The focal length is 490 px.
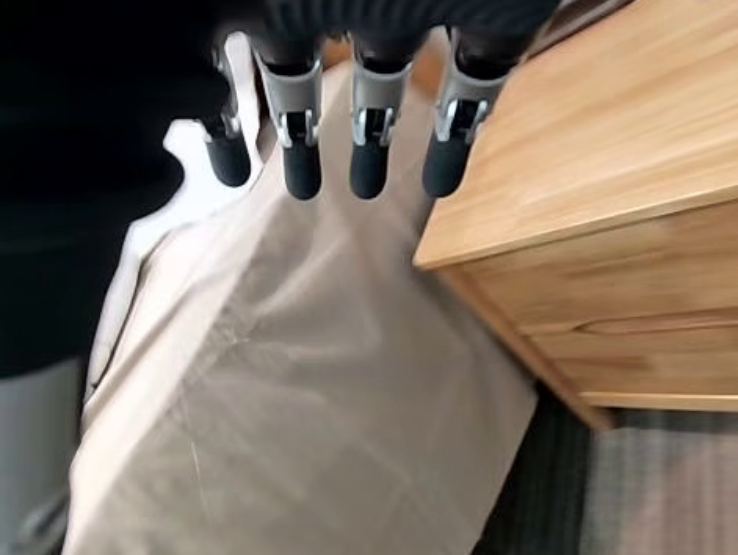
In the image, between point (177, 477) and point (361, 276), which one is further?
point (361, 276)

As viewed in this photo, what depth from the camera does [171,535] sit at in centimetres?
40.9

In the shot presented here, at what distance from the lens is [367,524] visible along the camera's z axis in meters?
0.509

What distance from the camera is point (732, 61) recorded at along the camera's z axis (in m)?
0.463

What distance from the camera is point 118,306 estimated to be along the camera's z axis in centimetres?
68.9

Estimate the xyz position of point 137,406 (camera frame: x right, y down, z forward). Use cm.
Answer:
(-22.1, 12.3, 45.4)

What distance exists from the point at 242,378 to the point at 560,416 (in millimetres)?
513

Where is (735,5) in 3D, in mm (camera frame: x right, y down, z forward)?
(347, -260, 503)

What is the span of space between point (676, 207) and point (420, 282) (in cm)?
27.8

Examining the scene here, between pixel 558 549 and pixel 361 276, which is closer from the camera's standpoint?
pixel 361 276

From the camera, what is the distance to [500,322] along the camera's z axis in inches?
24.31

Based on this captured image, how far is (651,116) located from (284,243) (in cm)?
37.5

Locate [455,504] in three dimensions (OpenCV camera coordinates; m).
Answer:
(0.096, 0.257, 0.584)

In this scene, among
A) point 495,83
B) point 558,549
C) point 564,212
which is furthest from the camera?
point 558,549

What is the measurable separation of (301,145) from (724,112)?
424 millimetres

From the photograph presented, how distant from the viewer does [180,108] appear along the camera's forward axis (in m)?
0.060

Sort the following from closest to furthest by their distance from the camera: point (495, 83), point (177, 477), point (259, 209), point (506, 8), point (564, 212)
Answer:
point (506, 8) → point (495, 83) → point (177, 477) → point (564, 212) → point (259, 209)

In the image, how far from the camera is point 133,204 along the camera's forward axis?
6.0cm

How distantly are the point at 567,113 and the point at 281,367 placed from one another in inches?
16.44

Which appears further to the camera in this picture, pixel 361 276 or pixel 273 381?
pixel 361 276

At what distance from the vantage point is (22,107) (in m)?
0.047

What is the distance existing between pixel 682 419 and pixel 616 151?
1.273 feet

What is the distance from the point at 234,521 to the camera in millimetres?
438
